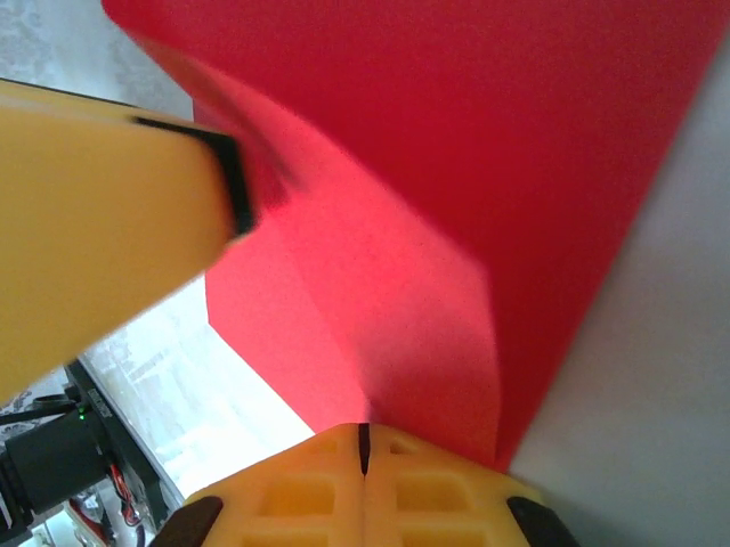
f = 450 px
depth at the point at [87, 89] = 15.5 cm
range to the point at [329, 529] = 5.7 cm
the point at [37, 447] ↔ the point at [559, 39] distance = 41.9 cm
